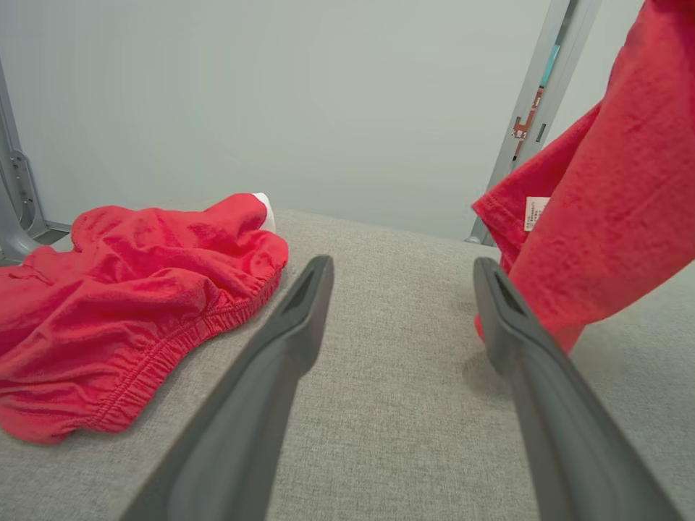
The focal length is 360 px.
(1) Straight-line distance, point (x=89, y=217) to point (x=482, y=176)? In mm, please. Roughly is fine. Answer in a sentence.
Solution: Measured in 3D, the distance from point (x=89, y=217) to point (x=482, y=176) is 623 millimetres.
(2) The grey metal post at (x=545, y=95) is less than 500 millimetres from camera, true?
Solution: No
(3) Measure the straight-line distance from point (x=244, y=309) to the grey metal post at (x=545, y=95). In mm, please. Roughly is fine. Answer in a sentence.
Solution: A string stretched from point (x=244, y=309) to the grey metal post at (x=545, y=95) would measure 642 millimetres.
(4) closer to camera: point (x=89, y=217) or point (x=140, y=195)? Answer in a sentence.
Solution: Measured from the camera, the closer of point (x=89, y=217) and point (x=140, y=195) is point (x=89, y=217).
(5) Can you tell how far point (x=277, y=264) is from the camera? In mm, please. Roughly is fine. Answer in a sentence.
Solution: Along the camera's viewing axis, point (x=277, y=264) is 289 millimetres out.
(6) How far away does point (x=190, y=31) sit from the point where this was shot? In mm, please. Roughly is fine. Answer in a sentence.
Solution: The distance between the lens and point (x=190, y=31) is 621 millimetres.
